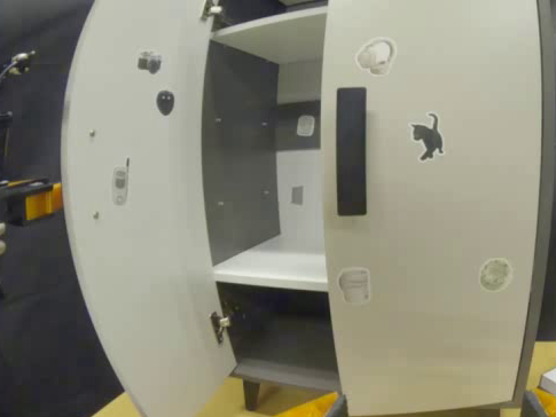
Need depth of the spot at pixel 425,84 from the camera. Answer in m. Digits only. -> 0.363
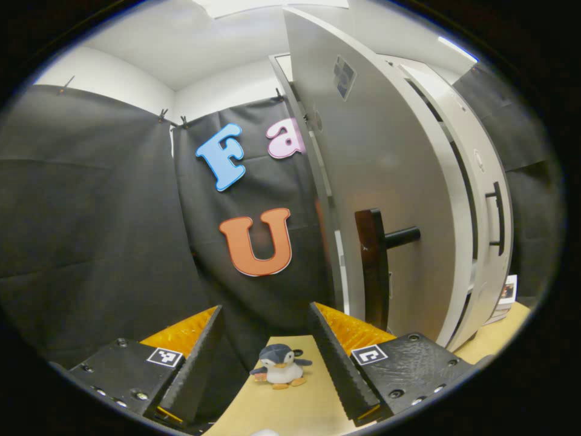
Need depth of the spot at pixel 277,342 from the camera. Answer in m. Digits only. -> 0.754
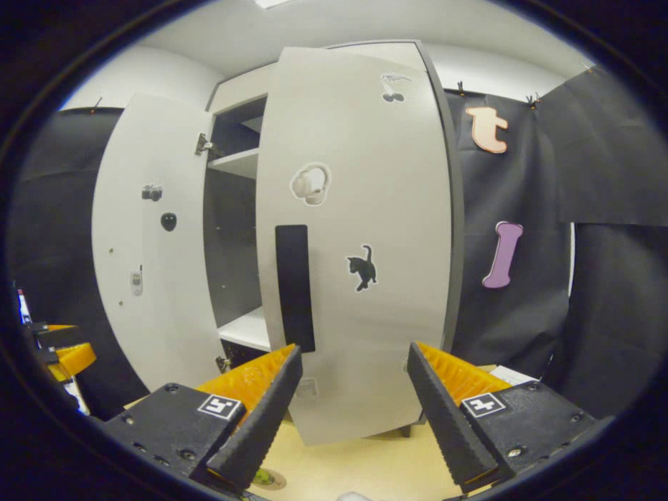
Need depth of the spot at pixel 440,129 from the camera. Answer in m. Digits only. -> 0.274
